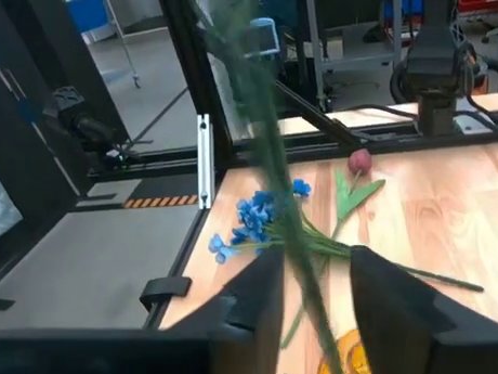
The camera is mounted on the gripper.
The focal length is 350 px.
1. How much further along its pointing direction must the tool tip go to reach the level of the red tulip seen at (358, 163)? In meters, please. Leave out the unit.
0.412
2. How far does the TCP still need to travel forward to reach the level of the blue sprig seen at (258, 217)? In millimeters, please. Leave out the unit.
293
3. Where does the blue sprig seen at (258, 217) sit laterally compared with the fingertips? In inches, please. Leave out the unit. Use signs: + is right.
-1.8
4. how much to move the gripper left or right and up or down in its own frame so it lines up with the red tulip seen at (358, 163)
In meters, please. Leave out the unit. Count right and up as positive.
[0.097, -0.081]
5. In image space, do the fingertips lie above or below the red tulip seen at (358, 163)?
Below.
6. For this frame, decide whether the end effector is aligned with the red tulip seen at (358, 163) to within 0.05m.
Nope.
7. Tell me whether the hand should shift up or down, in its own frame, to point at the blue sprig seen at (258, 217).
down
